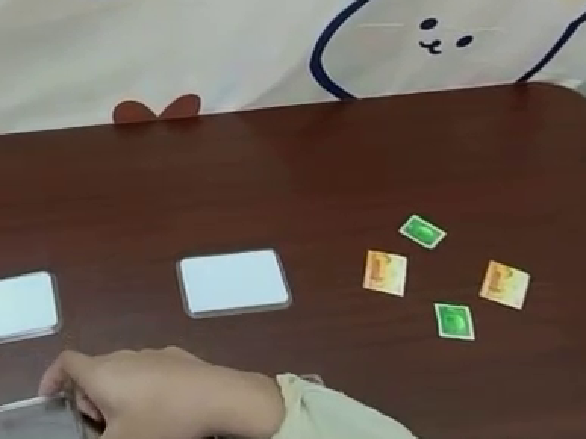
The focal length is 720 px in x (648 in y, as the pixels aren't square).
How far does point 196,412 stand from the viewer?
0.424 meters

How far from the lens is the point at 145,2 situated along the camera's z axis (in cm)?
57.4

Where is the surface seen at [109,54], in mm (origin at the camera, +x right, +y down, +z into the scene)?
(-159, -160, 608)

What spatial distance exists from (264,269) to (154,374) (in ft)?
0.568

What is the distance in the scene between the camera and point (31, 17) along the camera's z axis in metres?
0.536

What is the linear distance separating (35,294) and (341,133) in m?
0.350

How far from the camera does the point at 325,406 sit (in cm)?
41.2

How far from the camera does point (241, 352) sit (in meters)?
0.559

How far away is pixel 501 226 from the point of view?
0.661 metres

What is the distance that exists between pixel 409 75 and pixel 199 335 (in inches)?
14.02

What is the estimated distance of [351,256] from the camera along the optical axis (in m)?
0.619

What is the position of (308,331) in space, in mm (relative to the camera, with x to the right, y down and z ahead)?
(9, 92, 575)

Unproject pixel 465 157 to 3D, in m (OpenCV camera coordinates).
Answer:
(0.159, -0.067, 0.731)

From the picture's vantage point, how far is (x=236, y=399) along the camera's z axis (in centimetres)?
42.5

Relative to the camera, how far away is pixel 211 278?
22.52 inches
